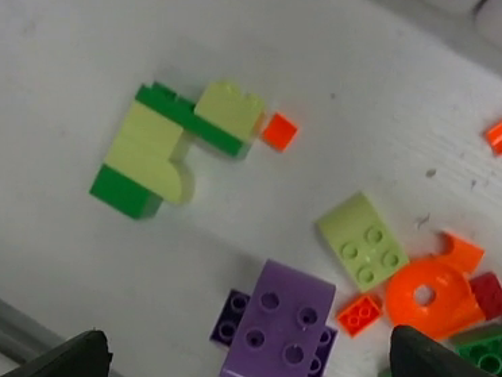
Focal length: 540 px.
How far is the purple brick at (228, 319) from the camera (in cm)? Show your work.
True size ≈ 2.9 cm
Edge pixels: (219, 342), (240, 292)
Apparent size = sqrt((240 - 219)^2 + (342 - 292)^2) = 54 px
Distance = focal length * true size / apparent size = 540 * 2.9 / 54 = 29.0 cm
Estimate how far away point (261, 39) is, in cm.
30.2
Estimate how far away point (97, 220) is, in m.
0.331
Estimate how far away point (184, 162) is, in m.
0.315
